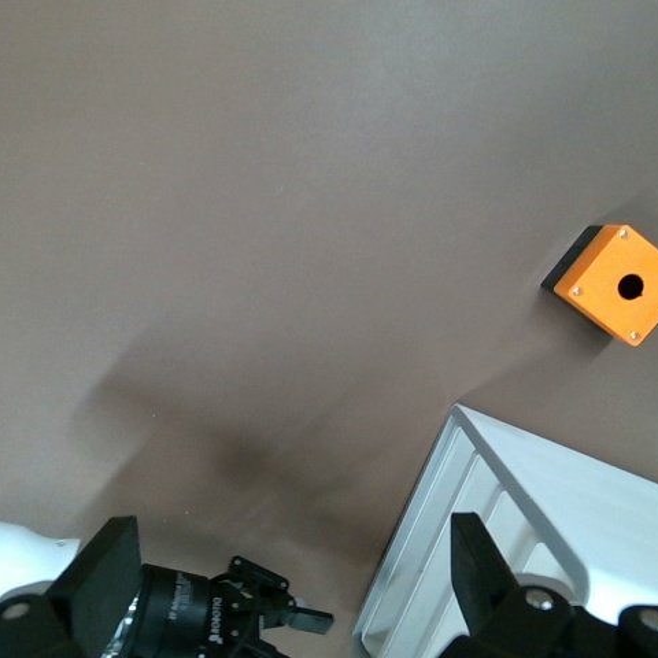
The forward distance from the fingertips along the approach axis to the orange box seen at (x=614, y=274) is 27.7 cm.
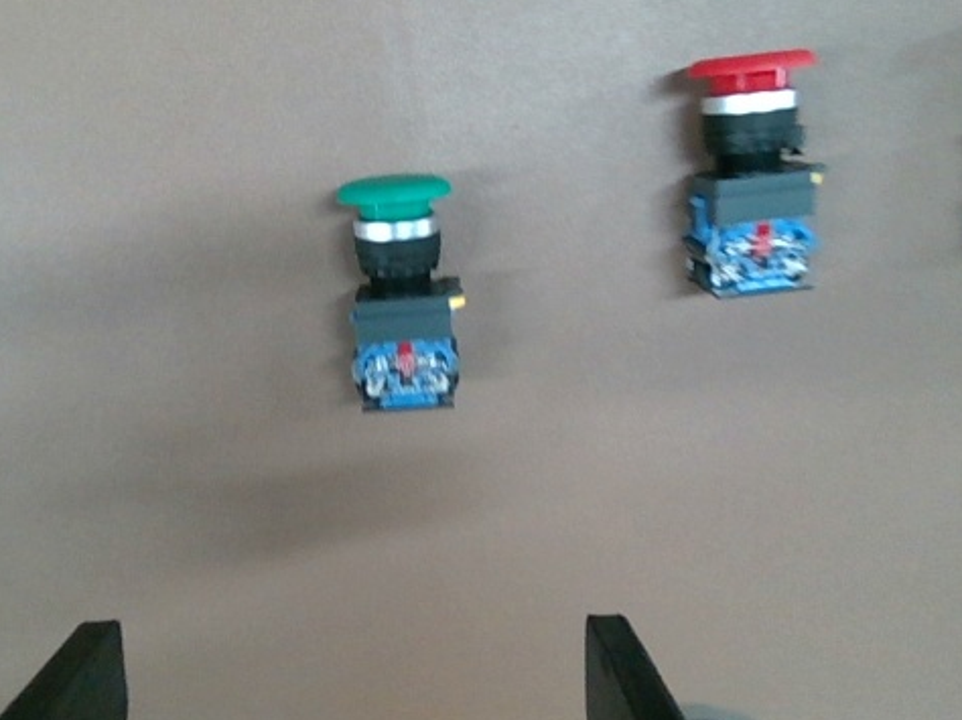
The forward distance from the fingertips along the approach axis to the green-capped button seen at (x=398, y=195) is 9.6 cm.
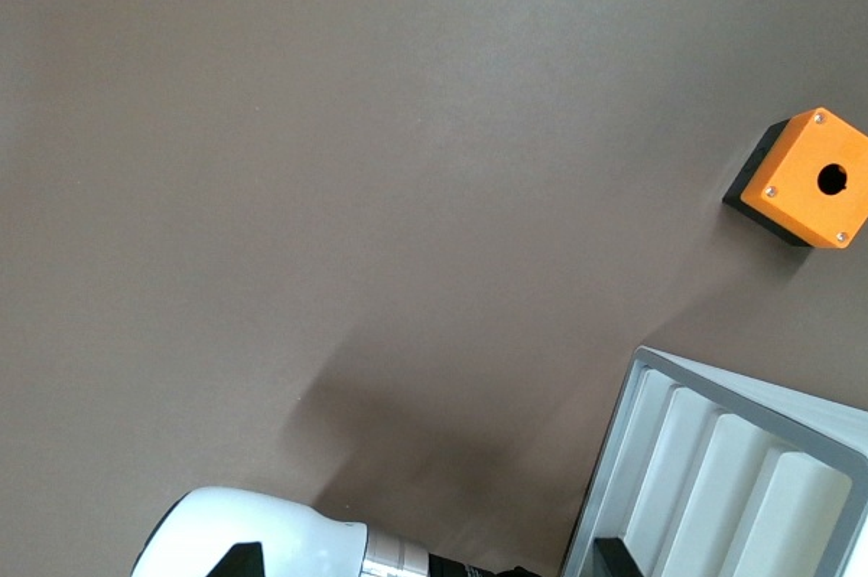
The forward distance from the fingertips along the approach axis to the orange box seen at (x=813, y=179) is 24.9 cm.
